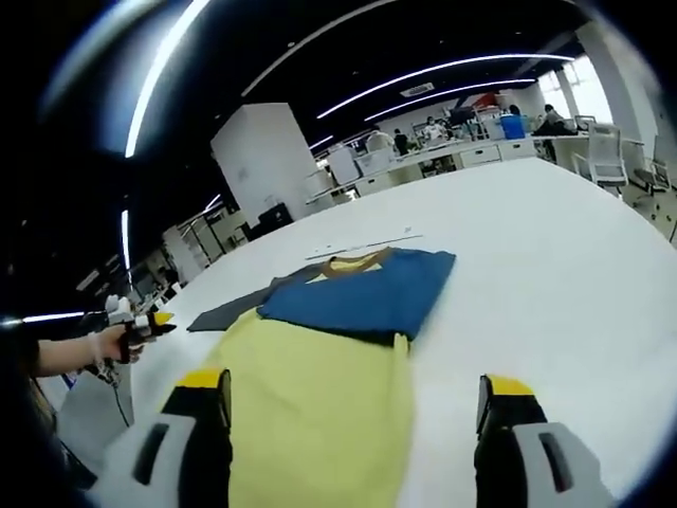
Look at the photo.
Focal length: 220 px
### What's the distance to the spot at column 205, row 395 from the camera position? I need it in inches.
Estimated at 2.7 in.

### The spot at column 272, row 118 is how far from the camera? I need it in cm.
Estimated at 253.7 cm.

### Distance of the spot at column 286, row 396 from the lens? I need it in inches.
The camera is 7.2 in from the spot at column 286, row 396.

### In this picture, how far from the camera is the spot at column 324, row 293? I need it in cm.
I'd say 32.7 cm.

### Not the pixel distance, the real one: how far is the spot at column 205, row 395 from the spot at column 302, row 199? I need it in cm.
Around 304.6 cm, point to point.

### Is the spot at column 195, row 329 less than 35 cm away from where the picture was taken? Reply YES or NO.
NO

